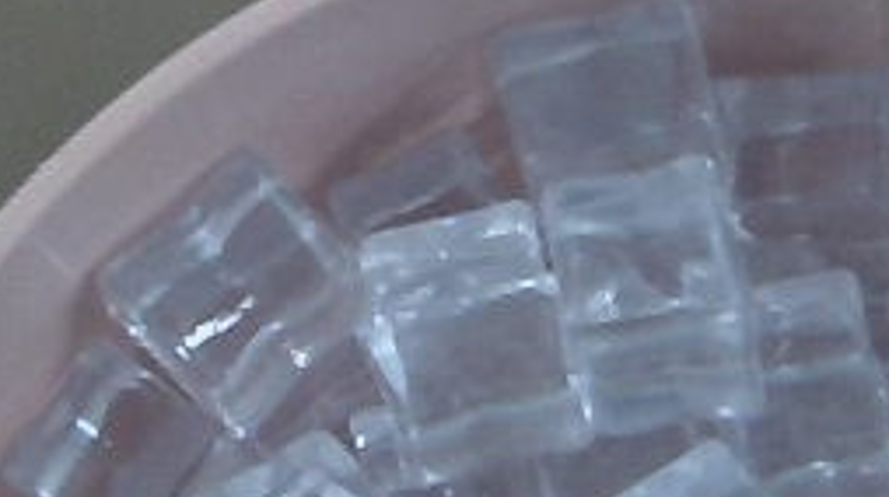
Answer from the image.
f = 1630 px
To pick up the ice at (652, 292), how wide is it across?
2.1 cm
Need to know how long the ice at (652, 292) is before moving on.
2.9 cm
